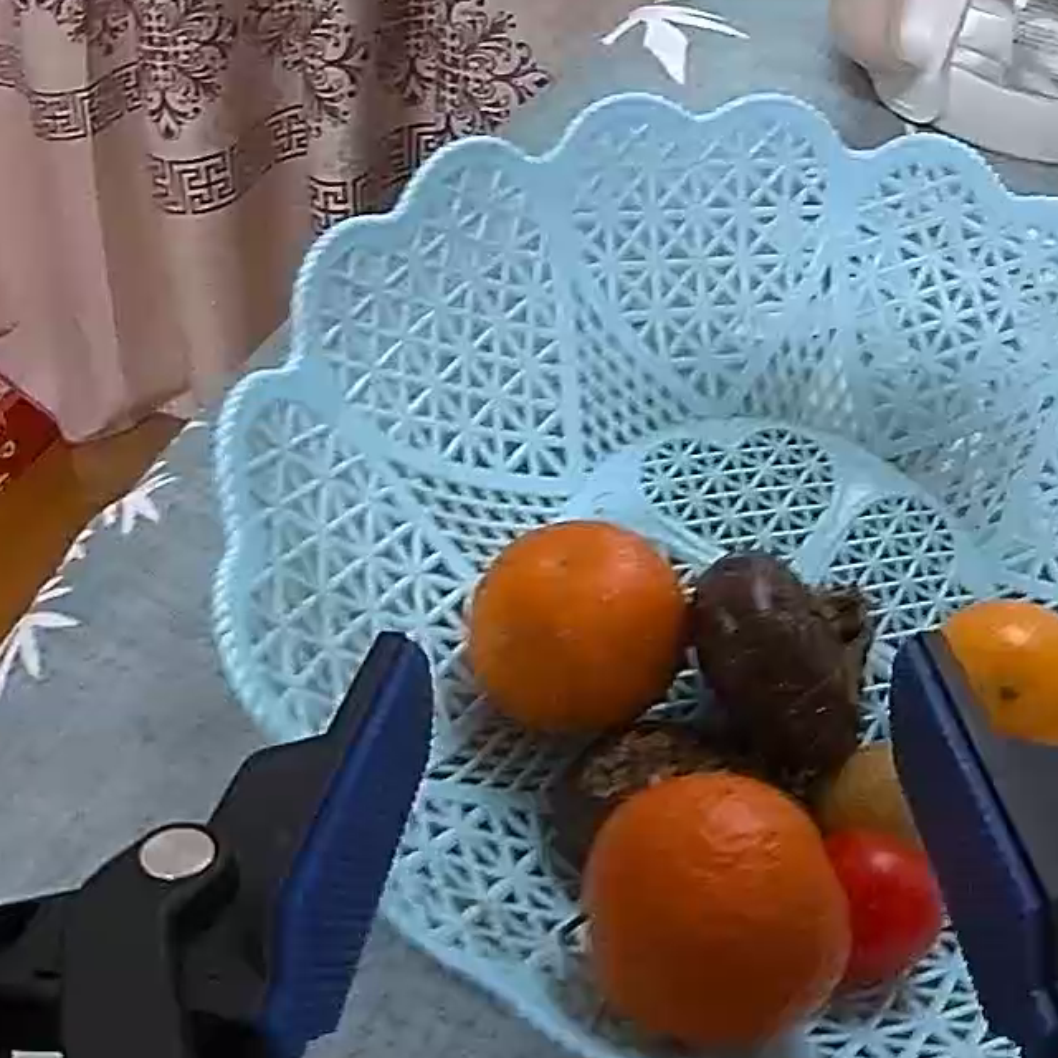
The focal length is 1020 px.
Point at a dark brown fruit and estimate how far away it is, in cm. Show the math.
Location: (777, 648)
Edges: (699, 667), (858, 677)
Apparent size = sqrt((858 - 699)^2 + (677 - 667)^2) = 159 px
Real size ≈ 2.7 cm
Depth = focal length * real size / apparent size = 1020 * 2.7 / 159 = 17.3 cm
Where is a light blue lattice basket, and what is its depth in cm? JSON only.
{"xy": [723, 328], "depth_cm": 25.2}
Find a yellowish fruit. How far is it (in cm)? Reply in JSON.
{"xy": [860, 799], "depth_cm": 16.1}
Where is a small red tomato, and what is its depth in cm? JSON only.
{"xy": [888, 880], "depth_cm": 13.8}
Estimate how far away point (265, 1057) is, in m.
0.060
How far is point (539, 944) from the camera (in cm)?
13.1
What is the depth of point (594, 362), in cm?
23.9
